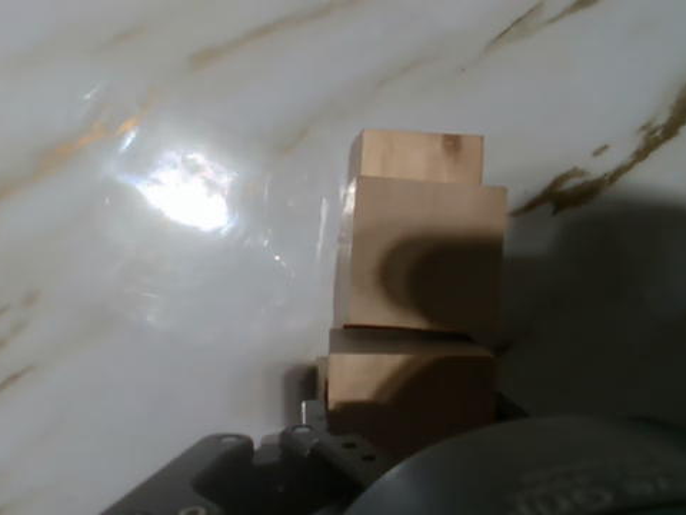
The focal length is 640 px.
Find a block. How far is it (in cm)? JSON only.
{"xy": [413, 378], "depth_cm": 17.2}
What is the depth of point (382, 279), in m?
0.206
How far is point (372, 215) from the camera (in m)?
0.205
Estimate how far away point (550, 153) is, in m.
0.306
